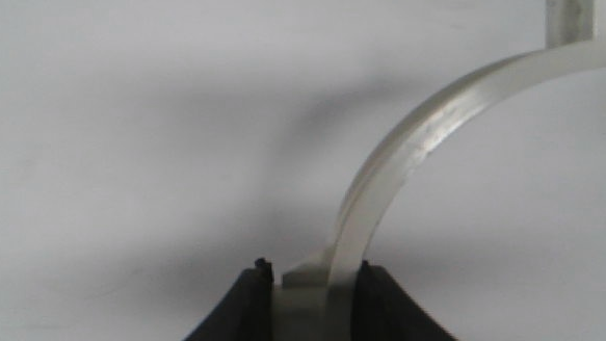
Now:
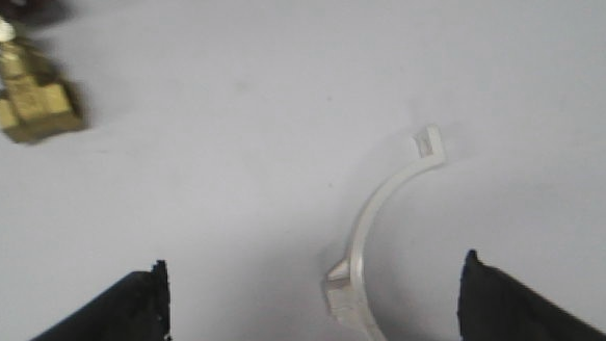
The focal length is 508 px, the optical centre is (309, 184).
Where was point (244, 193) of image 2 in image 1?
[583, 122]
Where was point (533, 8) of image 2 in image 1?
out of view
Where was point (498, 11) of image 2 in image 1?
out of view
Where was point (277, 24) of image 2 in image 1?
out of view
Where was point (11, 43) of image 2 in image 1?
out of view
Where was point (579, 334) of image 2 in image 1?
on the gripper
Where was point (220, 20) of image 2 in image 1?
out of view
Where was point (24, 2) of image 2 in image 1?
out of view
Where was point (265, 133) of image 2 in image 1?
out of view
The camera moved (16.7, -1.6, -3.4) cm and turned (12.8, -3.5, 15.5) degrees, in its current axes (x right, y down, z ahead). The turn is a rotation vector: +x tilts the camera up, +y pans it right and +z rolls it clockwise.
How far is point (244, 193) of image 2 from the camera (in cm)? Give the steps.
Match in image 1: (583, 122)
Lens distortion: small
Without the rotation = (583, 122) rotated by (-12.8, 3.5, -15.5) degrees = (607, 158)
Shift in x = 607 - 244 = 363 px
Pixels from centre = 607 - 309 = 298 px
Depth = (focal length * move right - pixels from centre * move ahead) / shift = (508 * 16.7 - 298 * (-3.4)) / 363 = (8483.6 - (-1013.2)) / 363 = 9496.8 / 363 = 26.2 cm
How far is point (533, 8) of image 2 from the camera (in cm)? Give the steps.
Match in image 1: out of view, so can't triangulate
Depth by eye ~ 29.3 cm
